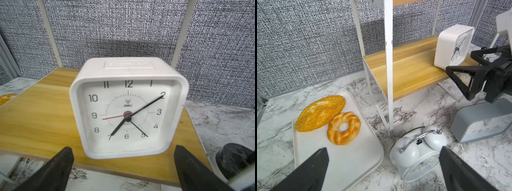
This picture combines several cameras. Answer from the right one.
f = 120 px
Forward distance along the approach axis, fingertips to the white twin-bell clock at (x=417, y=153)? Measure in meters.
I'd say 0.077 meters.
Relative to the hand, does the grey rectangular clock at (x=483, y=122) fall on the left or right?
Should be right.
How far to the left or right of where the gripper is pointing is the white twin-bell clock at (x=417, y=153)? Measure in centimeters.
Looks like 6.4 centimeters right.
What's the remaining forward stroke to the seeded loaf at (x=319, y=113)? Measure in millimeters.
That'd be 236 millimeters.
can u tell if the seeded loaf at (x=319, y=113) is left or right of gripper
Easy: left.
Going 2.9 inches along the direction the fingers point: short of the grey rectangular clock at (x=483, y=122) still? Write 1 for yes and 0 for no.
1
